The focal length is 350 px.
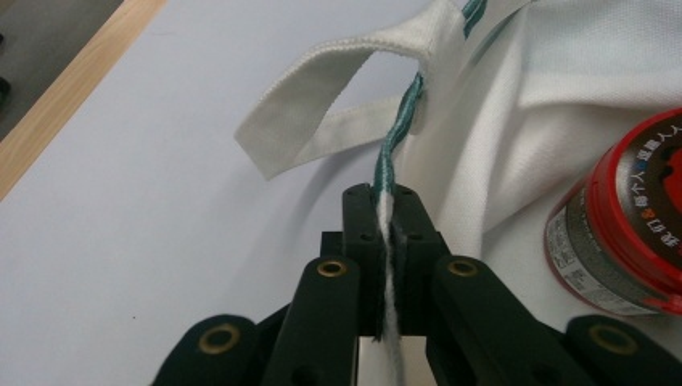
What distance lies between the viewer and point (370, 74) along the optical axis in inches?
9.53

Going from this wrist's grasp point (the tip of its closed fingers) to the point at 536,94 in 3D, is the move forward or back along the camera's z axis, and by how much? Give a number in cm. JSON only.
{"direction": "forward", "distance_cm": 3.6}

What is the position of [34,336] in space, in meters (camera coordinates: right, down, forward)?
(-0.202, 0.094, 0.228)

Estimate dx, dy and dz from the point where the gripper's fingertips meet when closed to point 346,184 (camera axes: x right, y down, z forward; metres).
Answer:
(-0.006, -0.013, 0.102)

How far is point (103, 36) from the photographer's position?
364 millimetres

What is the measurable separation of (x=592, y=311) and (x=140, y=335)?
24.6 centimetres

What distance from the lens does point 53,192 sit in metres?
0.272

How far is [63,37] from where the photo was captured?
1.399 metres

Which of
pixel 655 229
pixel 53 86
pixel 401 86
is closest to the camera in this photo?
pixel 655 229

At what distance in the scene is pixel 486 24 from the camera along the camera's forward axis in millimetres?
139

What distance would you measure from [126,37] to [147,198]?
0.211m

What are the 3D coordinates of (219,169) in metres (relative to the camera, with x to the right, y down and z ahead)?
(-0.084, -0.016, 0.242)

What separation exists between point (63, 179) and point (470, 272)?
1.052ft

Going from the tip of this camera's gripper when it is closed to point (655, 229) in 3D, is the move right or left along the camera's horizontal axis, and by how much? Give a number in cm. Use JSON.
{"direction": "right", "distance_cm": 8.4}

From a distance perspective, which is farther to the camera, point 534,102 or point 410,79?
point 410,79

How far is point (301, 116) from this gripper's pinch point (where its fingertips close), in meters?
0.068

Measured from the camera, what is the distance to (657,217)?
104 mm

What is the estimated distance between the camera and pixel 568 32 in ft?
0.491

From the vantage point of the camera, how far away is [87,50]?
1.189 feet

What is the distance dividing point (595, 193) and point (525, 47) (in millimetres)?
71

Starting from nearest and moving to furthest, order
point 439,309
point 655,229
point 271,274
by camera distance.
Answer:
point 439,309, point 655,229, point 271,274

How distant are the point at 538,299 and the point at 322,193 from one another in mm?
128

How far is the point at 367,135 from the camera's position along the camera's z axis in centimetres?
22.1

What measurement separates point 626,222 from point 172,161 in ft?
0.853

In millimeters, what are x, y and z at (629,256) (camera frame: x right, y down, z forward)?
(90, 20, 109)

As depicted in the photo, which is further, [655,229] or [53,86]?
[53,86]

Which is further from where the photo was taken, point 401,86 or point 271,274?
point 401,86
